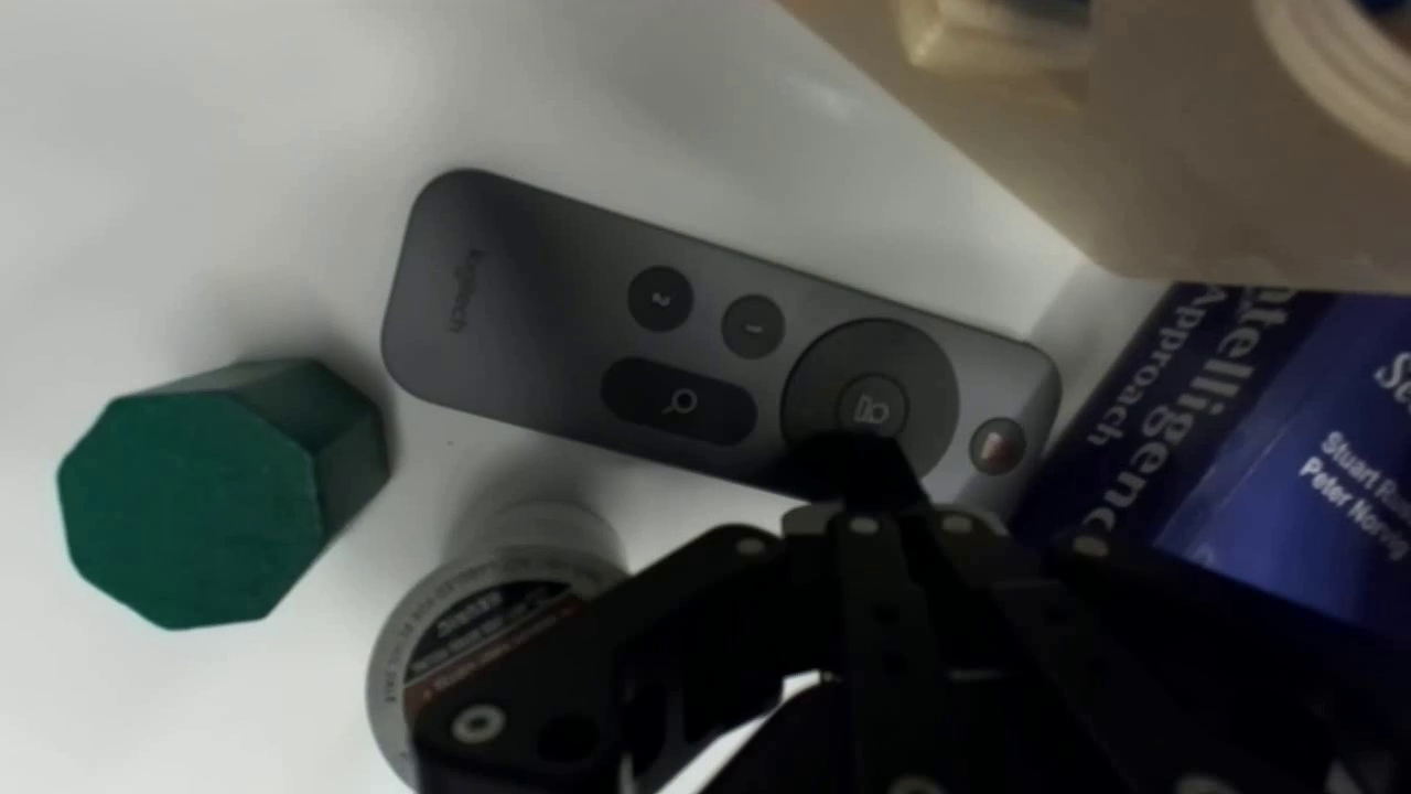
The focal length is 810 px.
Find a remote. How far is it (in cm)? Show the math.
Pixel: (706, 342)
Opposite edges: (396, 271), (1046, 443)
Span in pixels = sqrt((1046 - 396)^2 + (443 - 271)^2) = 672 px
Actual span ≈ 14.3 cm
Depth = focal length * actual span / span in pixels = 810 * 14.3 / 672 = 17.2 cm
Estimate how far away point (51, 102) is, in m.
0.148
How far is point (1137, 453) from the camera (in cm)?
16.4
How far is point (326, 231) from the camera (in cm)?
15.8
